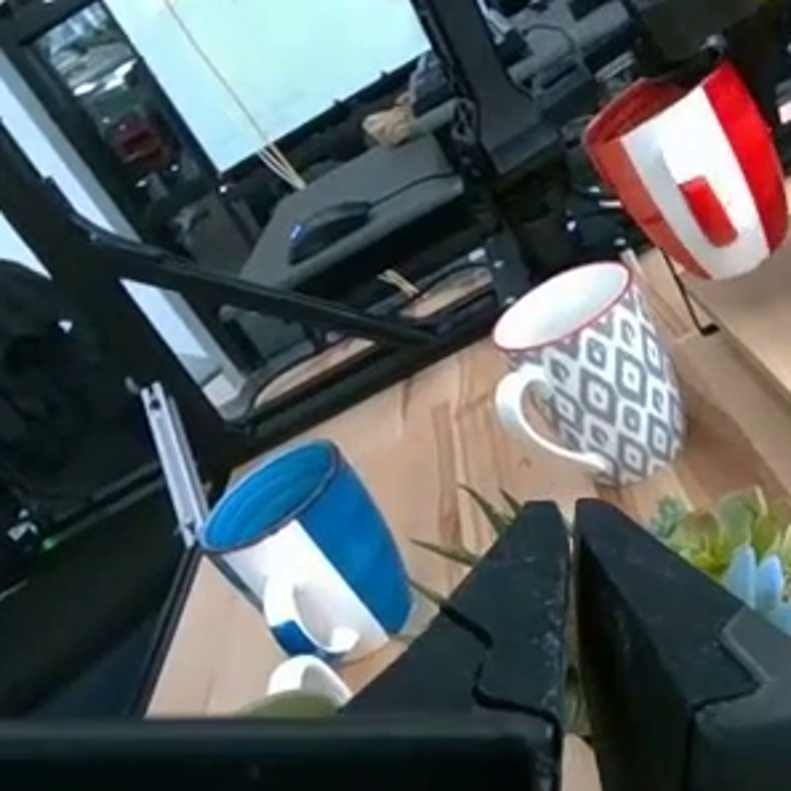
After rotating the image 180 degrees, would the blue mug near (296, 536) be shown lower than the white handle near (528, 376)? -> no
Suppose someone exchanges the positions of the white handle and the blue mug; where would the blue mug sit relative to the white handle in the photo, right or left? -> right
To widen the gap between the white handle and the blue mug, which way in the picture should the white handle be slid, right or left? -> right
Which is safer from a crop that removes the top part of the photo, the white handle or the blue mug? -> the blue mug
